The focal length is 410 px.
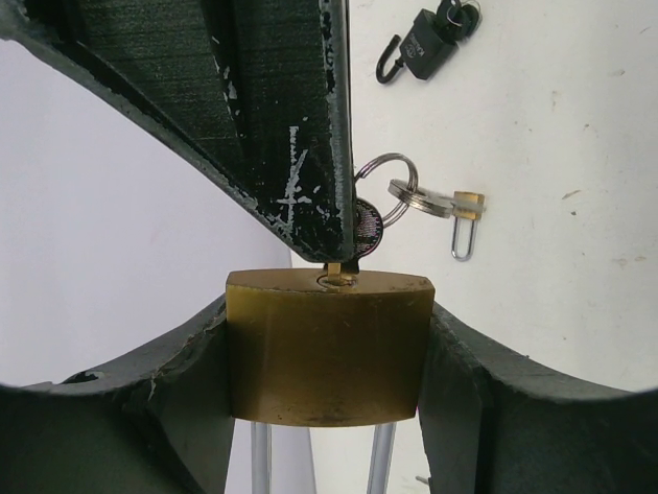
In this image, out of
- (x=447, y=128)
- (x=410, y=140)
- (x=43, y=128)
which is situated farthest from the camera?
(x=43, y=128)

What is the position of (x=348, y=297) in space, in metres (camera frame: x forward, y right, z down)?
(0.105, 0.005, 0.013)

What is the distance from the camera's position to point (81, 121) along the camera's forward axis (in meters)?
0.58

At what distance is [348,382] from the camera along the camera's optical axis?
0.11 meters

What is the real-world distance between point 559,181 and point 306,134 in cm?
33.9

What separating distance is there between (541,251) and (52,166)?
613mm

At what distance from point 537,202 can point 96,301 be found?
0.57 meters

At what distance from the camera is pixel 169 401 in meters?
0.07

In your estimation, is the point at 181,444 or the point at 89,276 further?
the point at 89,276

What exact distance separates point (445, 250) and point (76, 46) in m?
0.42

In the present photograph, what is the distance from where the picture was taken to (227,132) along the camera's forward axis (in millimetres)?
91

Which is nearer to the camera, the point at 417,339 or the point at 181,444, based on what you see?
the point at 181,444

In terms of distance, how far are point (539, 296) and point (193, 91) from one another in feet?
1.23

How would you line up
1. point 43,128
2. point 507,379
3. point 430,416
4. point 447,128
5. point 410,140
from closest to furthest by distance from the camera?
1. point 507,379
2. point 430,416
3. point 447,128
4. point 410,140
5. point 43,128

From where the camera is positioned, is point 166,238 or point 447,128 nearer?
point 447,128

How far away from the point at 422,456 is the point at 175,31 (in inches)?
21.28

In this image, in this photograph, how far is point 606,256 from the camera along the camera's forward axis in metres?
0.33

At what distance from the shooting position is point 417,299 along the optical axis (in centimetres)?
11.1

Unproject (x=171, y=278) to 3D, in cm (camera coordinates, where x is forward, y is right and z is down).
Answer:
(63.1, -24.3, 4.8)

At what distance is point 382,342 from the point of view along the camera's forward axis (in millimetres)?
108

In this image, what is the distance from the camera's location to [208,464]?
0.10m

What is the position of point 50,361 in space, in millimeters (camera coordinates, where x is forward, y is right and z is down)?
(534, -368, 152)

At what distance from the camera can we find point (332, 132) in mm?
90
